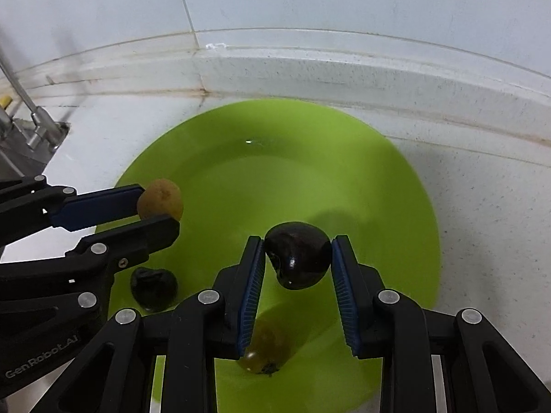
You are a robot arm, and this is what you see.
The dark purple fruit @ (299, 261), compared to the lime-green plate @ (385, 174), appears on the left side in the image.
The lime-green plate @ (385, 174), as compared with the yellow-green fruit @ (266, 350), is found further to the right in the image.
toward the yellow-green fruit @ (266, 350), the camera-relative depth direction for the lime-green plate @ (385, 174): closer
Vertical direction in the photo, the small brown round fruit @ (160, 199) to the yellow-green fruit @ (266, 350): down.
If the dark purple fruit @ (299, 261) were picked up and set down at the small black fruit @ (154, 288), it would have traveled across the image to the left.
